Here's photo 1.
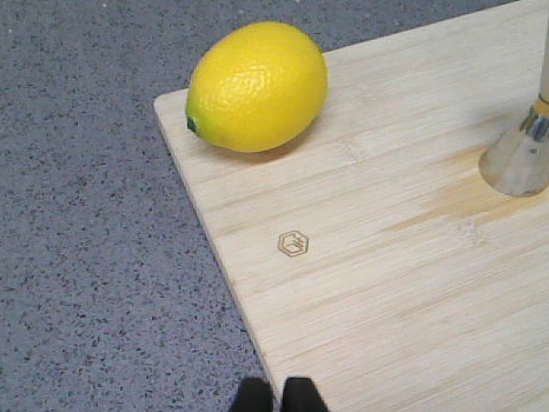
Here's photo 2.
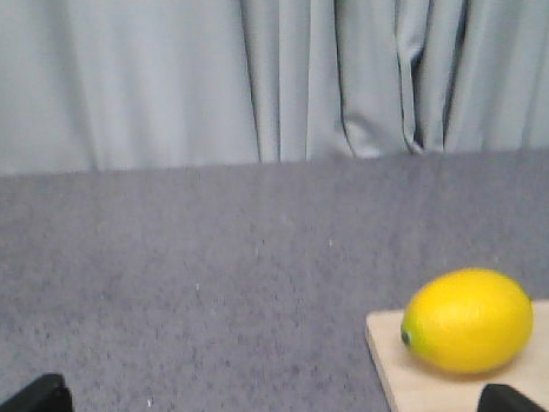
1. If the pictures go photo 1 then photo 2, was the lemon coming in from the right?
no
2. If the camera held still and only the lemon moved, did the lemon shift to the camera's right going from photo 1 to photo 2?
yes
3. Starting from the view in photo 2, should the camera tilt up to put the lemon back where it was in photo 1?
no
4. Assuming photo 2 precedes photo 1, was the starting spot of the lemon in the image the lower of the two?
yes
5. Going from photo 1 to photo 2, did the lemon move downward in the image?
yes
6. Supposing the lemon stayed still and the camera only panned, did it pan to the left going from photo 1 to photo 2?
yes
